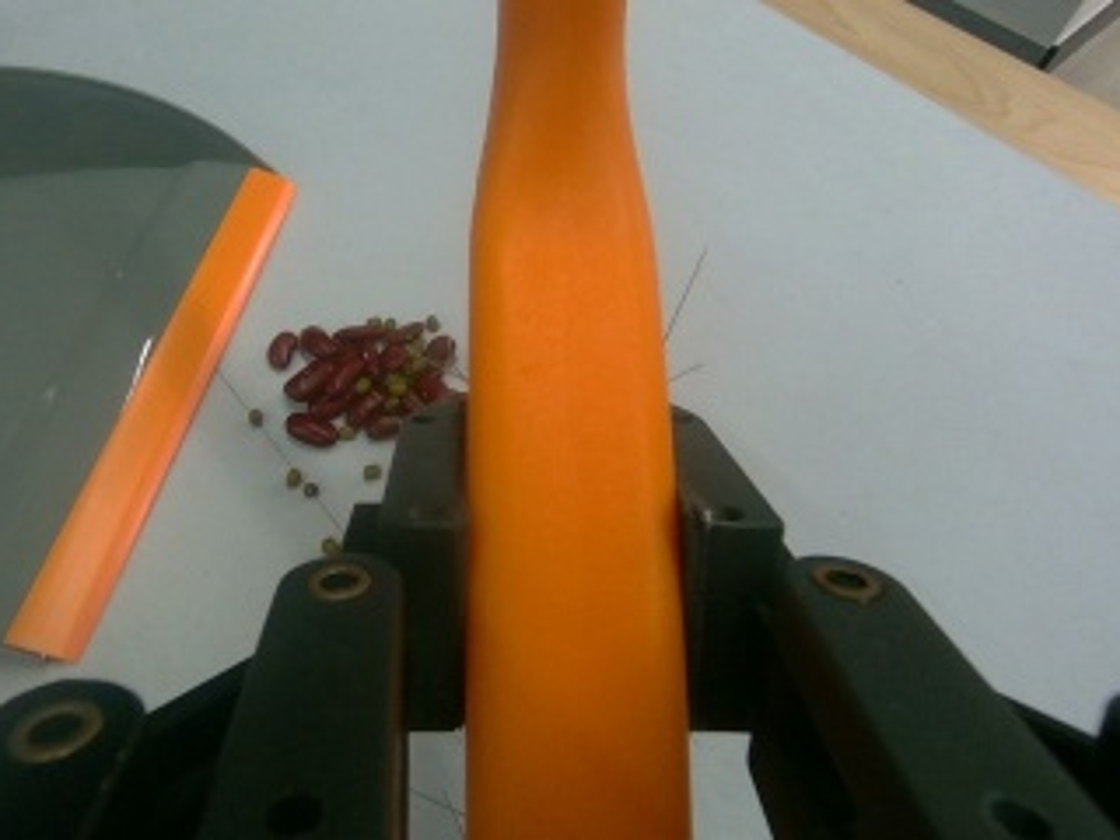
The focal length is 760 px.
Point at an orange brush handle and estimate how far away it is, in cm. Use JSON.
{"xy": [575, 712], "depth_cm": 7.4}
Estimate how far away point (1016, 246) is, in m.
0.272
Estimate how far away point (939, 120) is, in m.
0.307
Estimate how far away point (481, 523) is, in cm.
8.3
